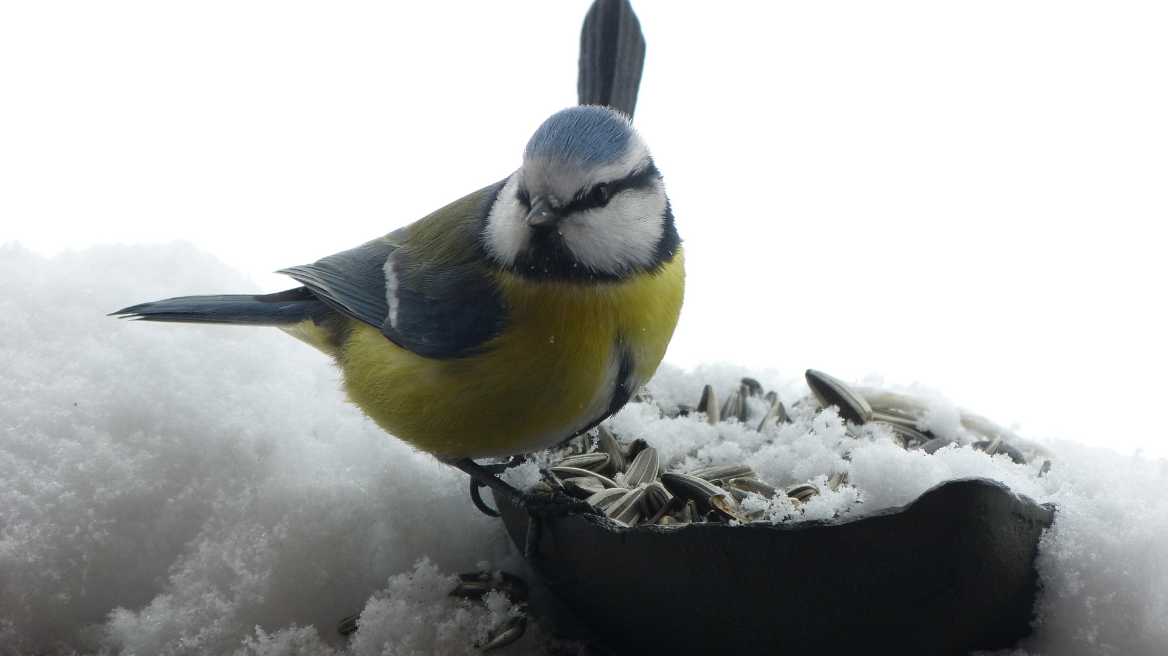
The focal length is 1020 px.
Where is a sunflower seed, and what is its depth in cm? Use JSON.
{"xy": [701, 494], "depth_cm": 13.0}
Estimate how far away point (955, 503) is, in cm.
9.6
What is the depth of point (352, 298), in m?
0.141
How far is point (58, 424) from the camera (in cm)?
13.3
